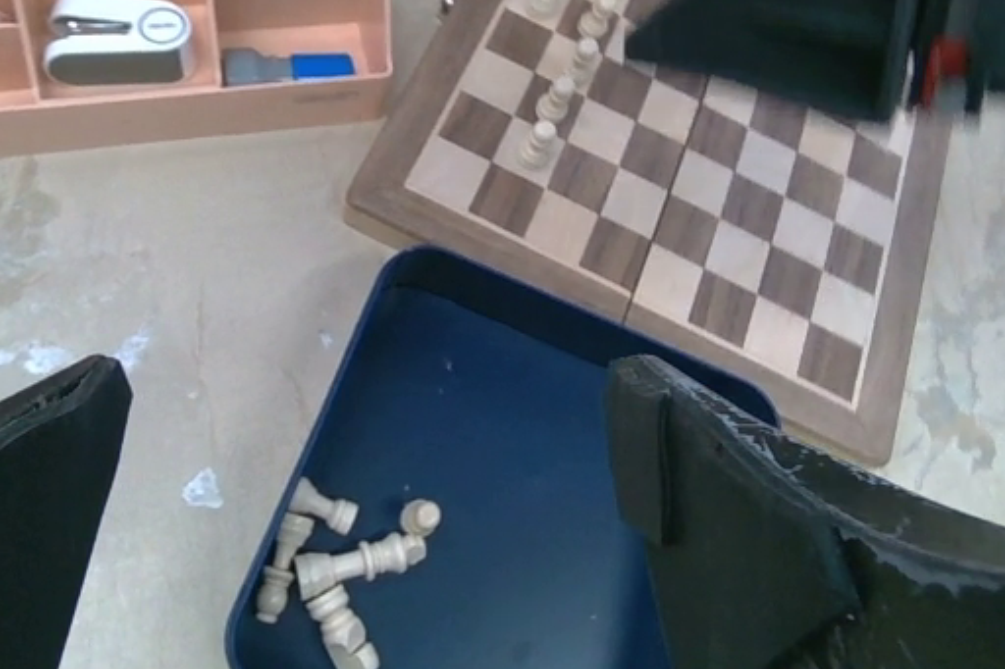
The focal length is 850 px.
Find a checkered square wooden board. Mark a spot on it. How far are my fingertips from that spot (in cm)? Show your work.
Where the fingertips would meet: pixel (376, 374), depth ≈ 14.8 cm
Checkered square wooden board: pixel (723, 214), depth ≈ 43.1 cm
Forward = object depth − fingertip depth = 43.1 − 14.8 = 28.3 cm
Right of the fingertips ≈ 16.2 cm
Down from the fingertips ≈ -3.4 cm
Distance = √(forward² + right² + down²) = √(28.3² + 16.2² + (-3.4)²) = 32.8 cm
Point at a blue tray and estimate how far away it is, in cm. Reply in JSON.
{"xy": [462, 411], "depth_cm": 39.1}
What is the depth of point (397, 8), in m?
0.476
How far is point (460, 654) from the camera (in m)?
0.351
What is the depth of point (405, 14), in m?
0.475
